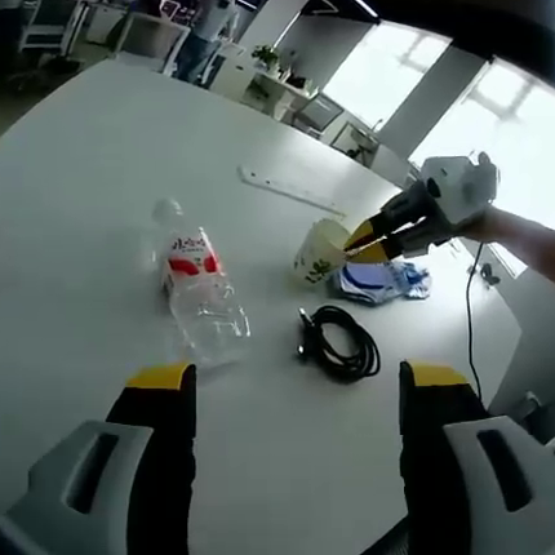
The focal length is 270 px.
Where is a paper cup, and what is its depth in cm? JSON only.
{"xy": [320, 254], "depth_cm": 33.8}
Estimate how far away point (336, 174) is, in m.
0.900
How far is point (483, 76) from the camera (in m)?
2.088
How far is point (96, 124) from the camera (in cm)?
34.2
